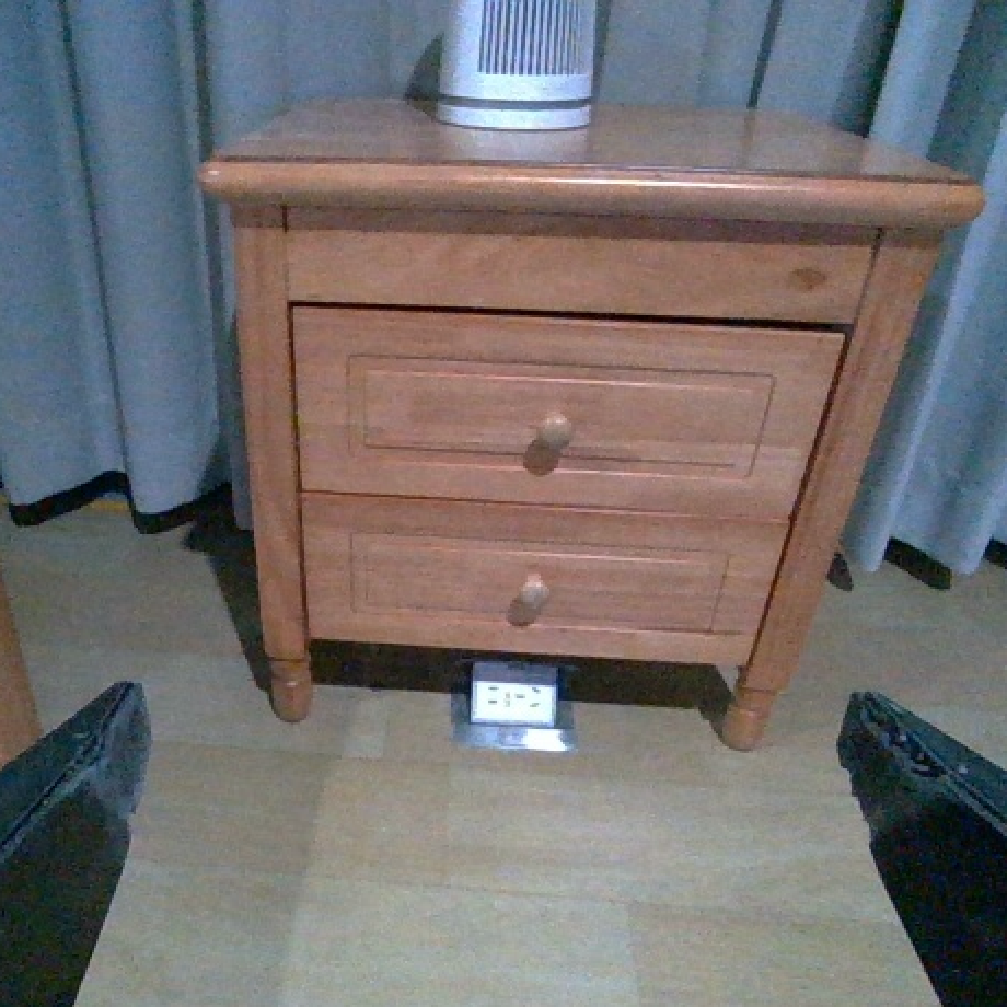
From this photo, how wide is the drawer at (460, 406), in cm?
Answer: 14 cm
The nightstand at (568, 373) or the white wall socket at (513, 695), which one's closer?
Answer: the nightstand
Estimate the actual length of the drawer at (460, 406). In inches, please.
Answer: 14 in
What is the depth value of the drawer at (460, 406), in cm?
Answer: 61 cm
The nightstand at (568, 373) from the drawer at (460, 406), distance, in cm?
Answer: 8 cm
